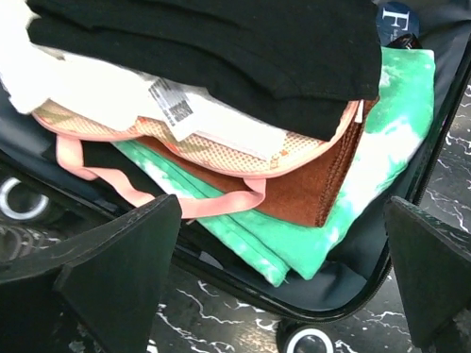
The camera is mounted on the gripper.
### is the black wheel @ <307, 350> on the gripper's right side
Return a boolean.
True

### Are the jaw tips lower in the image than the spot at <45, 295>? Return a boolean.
False

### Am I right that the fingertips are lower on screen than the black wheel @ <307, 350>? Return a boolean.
False

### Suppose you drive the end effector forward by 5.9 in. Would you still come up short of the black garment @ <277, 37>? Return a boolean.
True

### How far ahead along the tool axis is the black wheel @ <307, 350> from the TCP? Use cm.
0.6

